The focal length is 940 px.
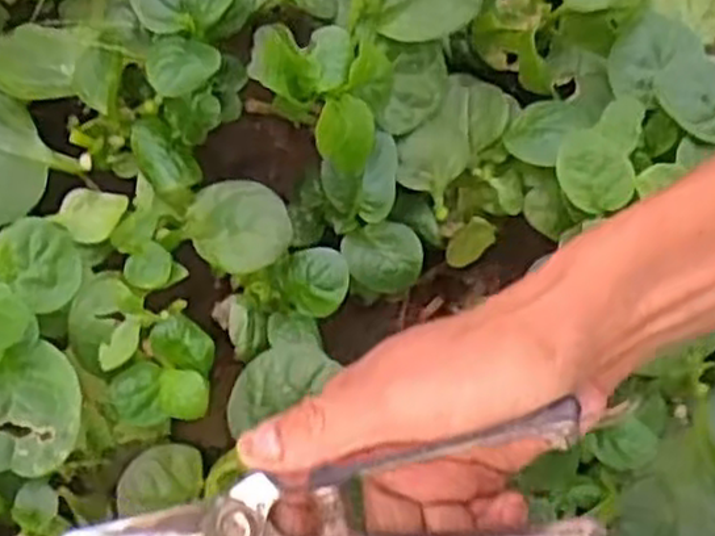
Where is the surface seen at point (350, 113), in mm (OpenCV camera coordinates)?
(-4, -72, 437)

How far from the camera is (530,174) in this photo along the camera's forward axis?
0.464 m

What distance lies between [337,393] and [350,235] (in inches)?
6.93

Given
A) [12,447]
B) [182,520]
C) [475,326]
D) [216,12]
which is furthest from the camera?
[216,12]

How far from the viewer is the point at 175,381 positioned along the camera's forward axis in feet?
1.366

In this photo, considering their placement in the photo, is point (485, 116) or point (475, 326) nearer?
point (475, 326)

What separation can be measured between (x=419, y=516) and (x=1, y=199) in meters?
0.255

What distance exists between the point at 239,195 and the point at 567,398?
0.661 feet

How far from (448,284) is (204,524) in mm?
240

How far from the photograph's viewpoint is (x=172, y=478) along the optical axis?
1.565ft

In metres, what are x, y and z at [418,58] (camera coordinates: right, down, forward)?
(0.030, -0.105, 0.475)

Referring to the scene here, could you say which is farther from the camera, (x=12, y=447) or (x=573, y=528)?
(x=12, y=447)

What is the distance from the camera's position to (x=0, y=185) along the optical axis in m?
0.449

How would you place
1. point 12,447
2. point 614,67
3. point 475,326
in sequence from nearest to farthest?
1. point 475,326
2. point 12,447
3. point 614,67

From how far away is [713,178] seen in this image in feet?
1.059

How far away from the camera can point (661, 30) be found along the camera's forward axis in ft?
1.589

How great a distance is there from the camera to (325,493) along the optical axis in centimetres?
31.8

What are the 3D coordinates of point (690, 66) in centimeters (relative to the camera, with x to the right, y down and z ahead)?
(16.5, -10.0, 47.7)

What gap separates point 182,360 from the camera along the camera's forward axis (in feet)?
1.367

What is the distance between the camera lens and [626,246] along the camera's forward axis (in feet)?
1.032

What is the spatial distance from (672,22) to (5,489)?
1.311 ft

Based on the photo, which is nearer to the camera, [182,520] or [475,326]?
[475,326]

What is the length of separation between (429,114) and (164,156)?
13.5 cm
